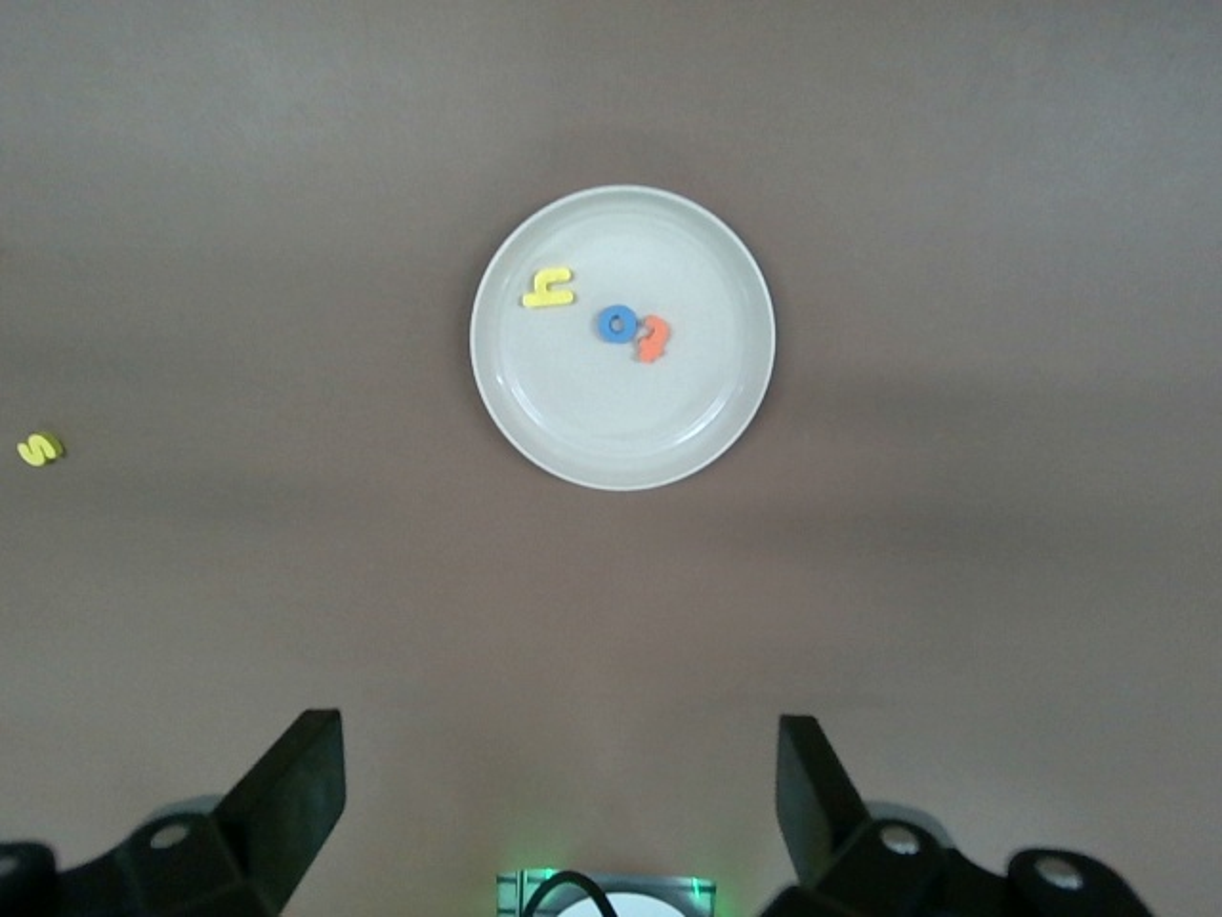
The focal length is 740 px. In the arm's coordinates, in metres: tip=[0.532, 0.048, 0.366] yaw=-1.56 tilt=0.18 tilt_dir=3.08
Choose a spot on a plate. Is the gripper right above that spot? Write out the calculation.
Plate: at (608, 419)
Spot straight below the gripper: (601, 395)
Offset right in the picture ~ 0.005 m
Offset up in the picture ~ -0.017 m
Picture right, in the arm's axes = (cos(yaw), sin(yaw)) = (cos(-1.56), sin(-1.56)) = (0.011, -1.000)
Picture up, in the arm's axes = (-sin(yaw), cos(yaw)) = (1.000, 0.011)
Move = offset right * picture right + offset up * picture up = 0.005 * (0.011, -1.000) + (-0.017) * (1.000, 0.011) = (-0.017, -0.005) m
New position = tip + move = (0.532, 0.048) + (-0.017, -0.005) = (0.515, 0.043) m
Distance to move = sqrt((-0.017)**2 + (-0.005)**2) = 0.018 m
Lined up (within 0.02 m)? 0.018 < 0.02, so yes
